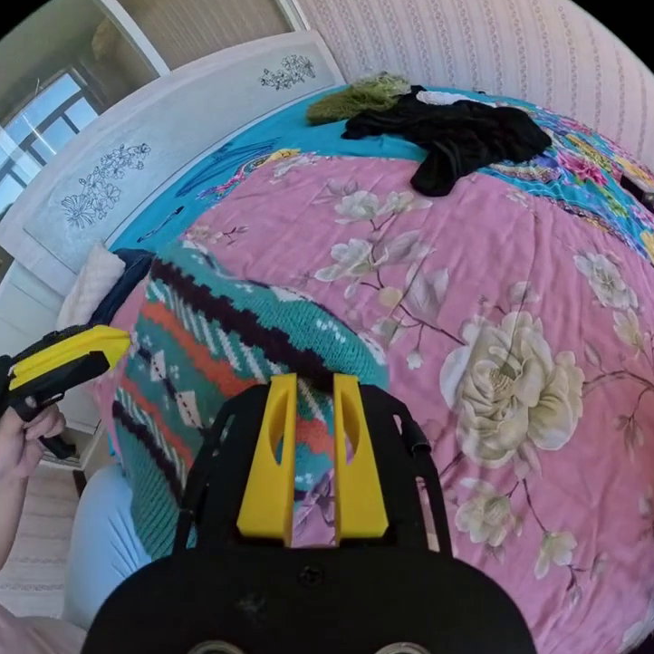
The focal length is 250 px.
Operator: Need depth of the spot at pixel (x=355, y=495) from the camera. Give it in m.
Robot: It's 0.060 meters away.
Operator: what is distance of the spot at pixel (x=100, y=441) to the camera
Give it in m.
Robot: 0.982 meters or so.
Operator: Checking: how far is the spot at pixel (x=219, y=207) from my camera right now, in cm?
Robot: Its depth is about 58.9 centimeters.
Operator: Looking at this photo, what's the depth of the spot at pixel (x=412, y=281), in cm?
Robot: Around 30.9 centimeters.
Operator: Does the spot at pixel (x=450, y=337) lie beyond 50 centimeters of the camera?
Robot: no
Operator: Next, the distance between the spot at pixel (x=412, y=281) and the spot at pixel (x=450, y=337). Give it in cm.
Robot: Around 8.6 centimeters, point to point.
